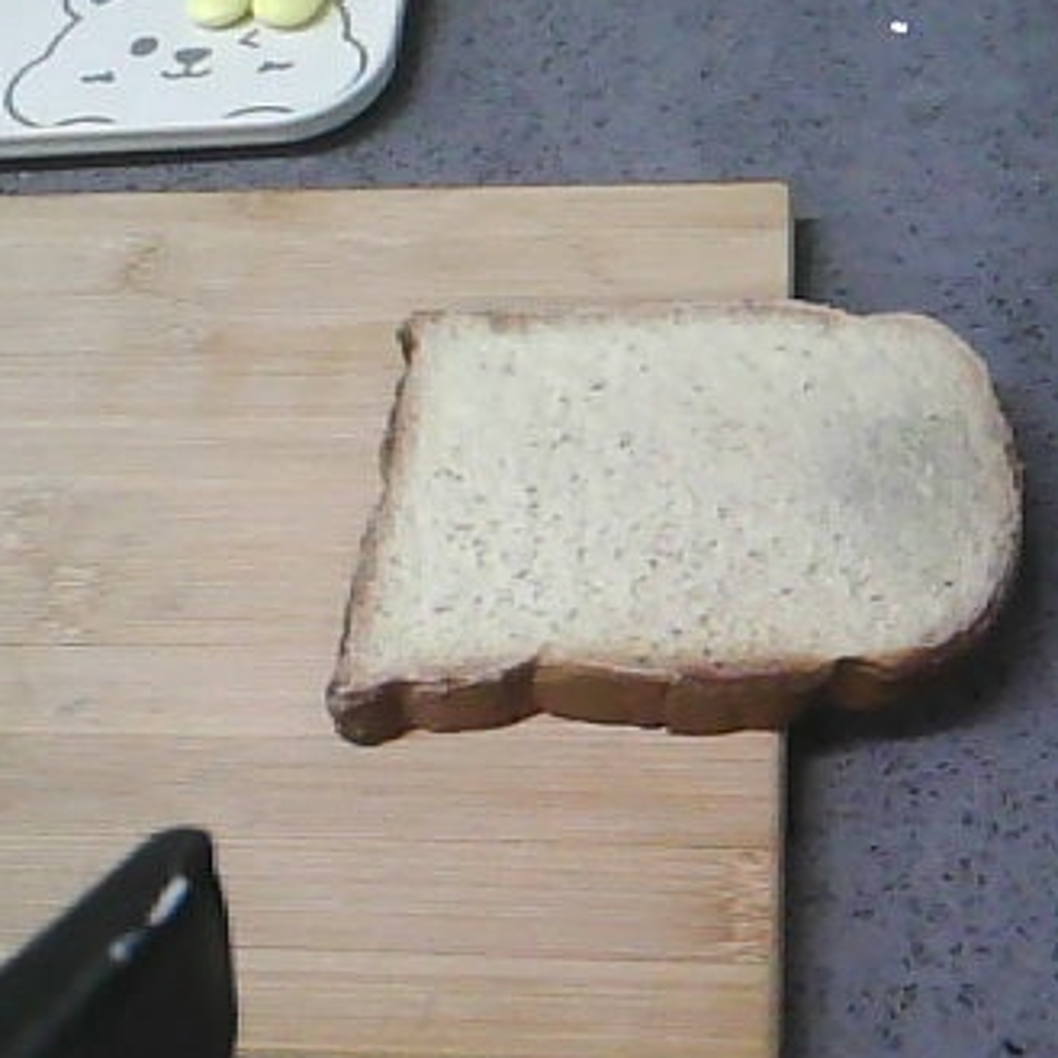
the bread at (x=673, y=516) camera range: 33 centimetres
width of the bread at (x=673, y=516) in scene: 13 centimetres
